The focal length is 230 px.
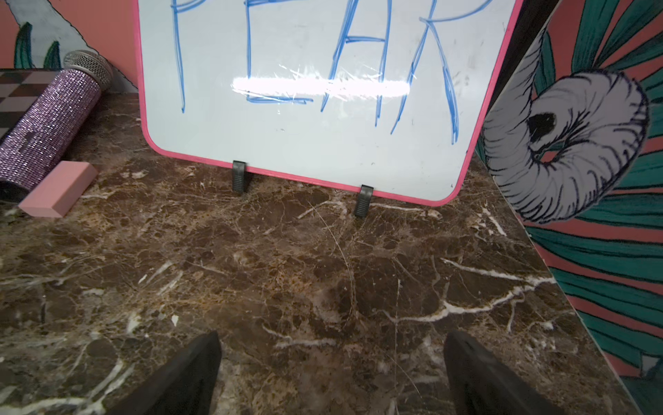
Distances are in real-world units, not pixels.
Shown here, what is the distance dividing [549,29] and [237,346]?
510 millimetres

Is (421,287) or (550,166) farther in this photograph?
(550,166)

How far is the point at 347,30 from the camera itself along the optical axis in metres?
0.210

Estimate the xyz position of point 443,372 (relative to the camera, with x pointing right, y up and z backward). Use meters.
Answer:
(0.090, -0.116, -0.181)

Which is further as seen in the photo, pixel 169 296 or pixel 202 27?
pixel 202 27

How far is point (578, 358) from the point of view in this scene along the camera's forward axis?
0.645 feet

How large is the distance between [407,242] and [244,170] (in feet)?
0.612

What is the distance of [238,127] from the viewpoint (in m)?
0.238

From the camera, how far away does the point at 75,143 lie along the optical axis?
28.4cm

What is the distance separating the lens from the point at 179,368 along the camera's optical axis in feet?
0.241

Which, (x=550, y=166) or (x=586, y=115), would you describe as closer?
(x=586, y=115)

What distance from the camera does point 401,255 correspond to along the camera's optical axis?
0.238 meters

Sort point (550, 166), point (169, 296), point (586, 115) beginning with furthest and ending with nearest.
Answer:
point (550, 166)
point (586, 115)
point (169, 296)

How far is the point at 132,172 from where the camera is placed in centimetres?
26.6

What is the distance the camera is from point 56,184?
228 millimetres

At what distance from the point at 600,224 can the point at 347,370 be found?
31.1cm

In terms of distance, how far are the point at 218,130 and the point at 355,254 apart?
18.4 cm

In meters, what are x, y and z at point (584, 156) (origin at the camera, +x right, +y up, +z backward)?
(0.300, 0.062, -0.271)

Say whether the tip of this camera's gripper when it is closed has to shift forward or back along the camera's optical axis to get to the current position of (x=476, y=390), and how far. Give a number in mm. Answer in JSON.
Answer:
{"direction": "back", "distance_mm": 19}

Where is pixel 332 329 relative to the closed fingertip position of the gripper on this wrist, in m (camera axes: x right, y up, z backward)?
(0.002, -0.039, -0.096)

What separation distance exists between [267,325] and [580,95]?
0.419 metres

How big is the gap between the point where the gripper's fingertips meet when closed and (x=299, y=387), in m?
0.100

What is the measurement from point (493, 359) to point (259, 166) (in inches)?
9.36

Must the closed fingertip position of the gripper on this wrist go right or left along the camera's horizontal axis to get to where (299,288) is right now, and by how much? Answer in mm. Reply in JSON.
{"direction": "left", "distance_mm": 26}

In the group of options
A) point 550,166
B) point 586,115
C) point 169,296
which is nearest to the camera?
point 169,296

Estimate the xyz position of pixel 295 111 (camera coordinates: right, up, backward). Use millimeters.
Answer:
(-33, 93, -231)

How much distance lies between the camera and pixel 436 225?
0.868ft
